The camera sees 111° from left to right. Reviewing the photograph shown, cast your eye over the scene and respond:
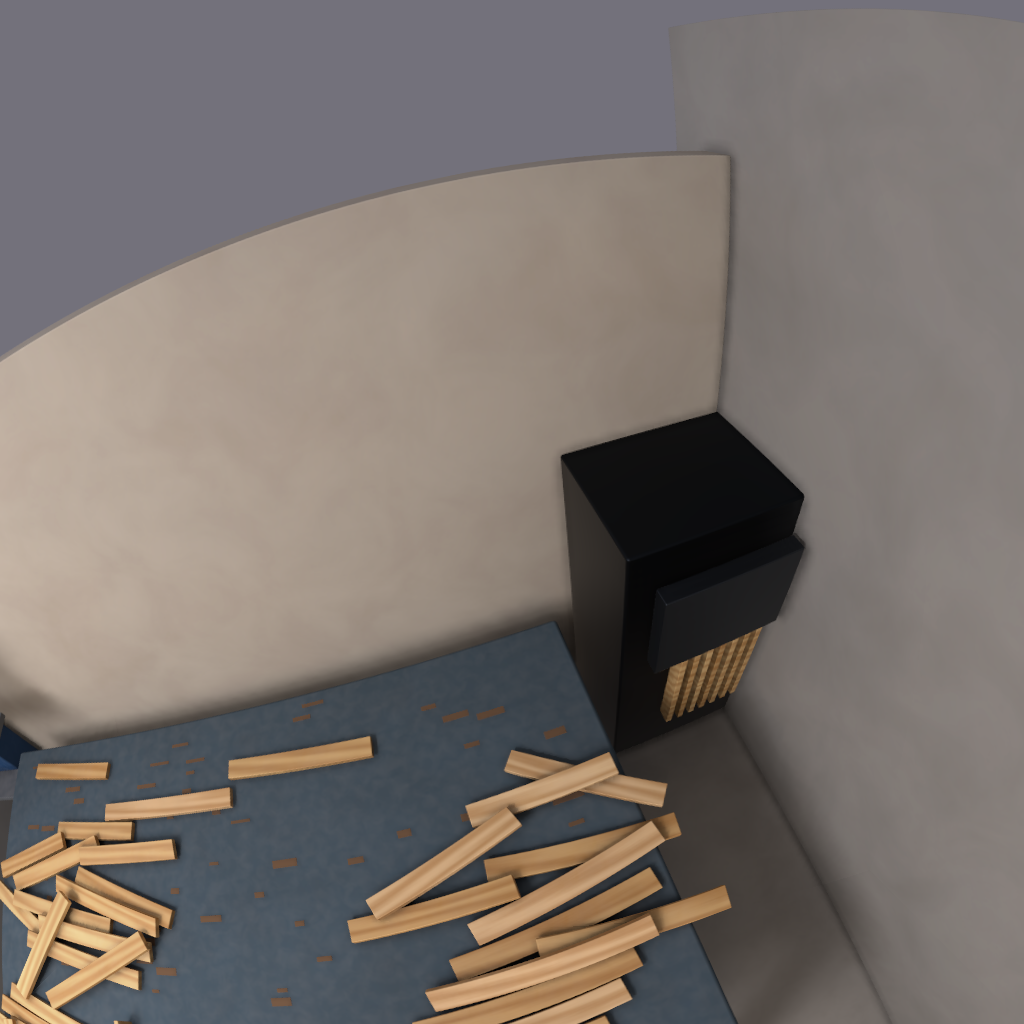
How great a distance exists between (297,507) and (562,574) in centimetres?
100.6

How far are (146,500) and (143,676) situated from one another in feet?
3.02

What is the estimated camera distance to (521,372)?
1393 millimetres

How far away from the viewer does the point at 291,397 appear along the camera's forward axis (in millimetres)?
1238

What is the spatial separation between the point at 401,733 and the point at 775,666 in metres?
1.34

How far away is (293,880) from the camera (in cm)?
123.6

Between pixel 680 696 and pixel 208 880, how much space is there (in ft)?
5.89

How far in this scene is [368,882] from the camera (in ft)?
4.05

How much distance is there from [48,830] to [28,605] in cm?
97.0

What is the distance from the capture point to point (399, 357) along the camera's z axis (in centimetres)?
126.4

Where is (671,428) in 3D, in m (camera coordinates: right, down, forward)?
(0.516, -0.270, 1.647)

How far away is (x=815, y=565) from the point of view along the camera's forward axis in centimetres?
137.6

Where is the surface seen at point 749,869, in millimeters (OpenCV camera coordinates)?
(980, 1476, 1686)

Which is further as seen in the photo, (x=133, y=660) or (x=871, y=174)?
(x=133, y=660)

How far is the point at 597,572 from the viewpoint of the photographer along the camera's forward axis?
1590 mm

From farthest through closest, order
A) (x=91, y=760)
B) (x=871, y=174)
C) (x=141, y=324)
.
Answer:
(x=91, y=760), (x=141, y=324), (x=871, y=174)

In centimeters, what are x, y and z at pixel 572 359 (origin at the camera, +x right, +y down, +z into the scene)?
(16.6, -42.0, 141.1)

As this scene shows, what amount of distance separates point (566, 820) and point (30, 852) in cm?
214.5

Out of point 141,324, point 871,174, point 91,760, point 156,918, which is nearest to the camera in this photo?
point 871,174

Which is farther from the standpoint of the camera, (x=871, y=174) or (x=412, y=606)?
(x=412, y=606)

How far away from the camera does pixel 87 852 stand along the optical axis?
119.7cm

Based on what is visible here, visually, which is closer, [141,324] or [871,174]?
[871,174]

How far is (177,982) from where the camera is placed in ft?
3.07
